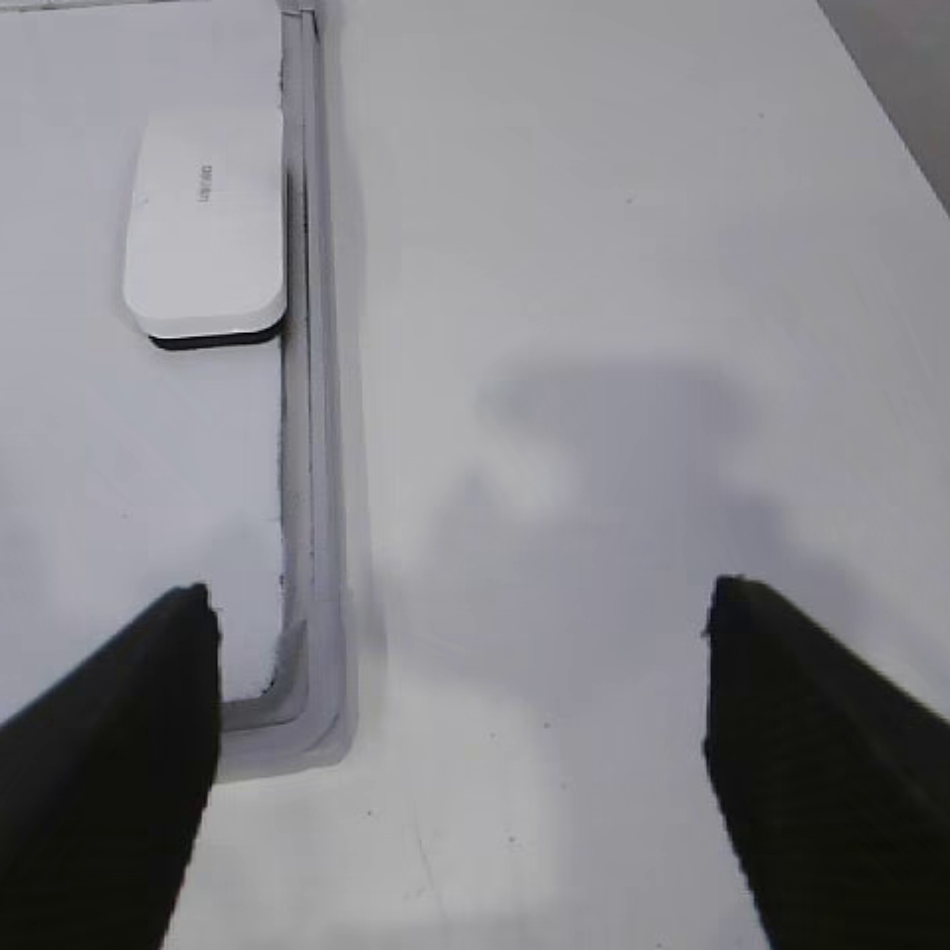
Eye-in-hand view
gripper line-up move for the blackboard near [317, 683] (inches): 1.7 left; 4.8 down
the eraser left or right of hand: left
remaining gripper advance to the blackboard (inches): 5.7
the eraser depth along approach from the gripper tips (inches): 11.8
